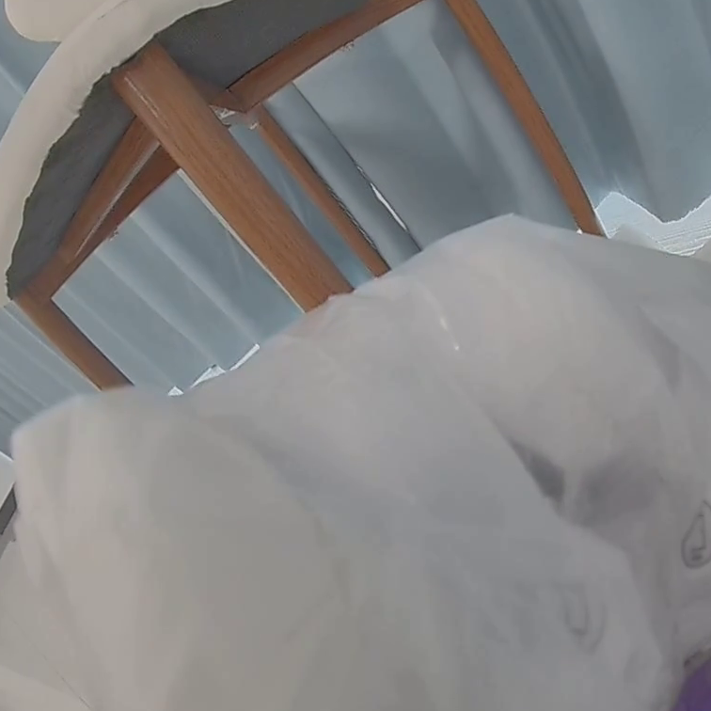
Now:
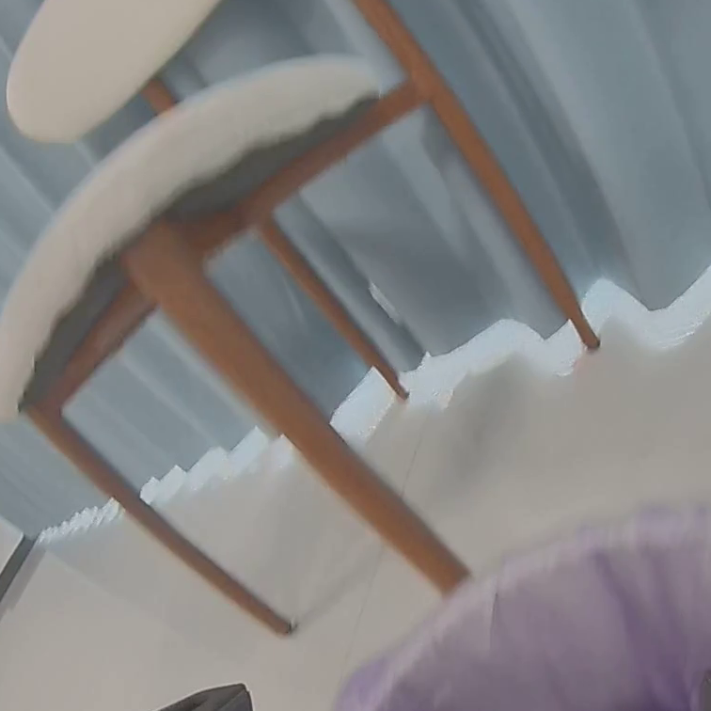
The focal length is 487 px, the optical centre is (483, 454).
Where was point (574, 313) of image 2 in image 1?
[585, 217]
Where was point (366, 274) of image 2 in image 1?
[369, 175]
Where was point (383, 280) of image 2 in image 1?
[386, 182]
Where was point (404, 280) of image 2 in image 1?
[410, 184]
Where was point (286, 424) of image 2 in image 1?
[279, 263]
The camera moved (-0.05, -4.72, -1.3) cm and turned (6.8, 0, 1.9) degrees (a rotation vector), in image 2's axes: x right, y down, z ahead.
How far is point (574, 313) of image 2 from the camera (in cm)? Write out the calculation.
In image 1: (585, 217)
Lens distortion: too large to triangulate
Estimated depth ~ 61.7 cm
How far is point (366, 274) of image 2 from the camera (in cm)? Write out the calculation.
In image 1: (369, 175)
Lens distortion: too large to triangulate
Estimated depth ~ 68.4 cm
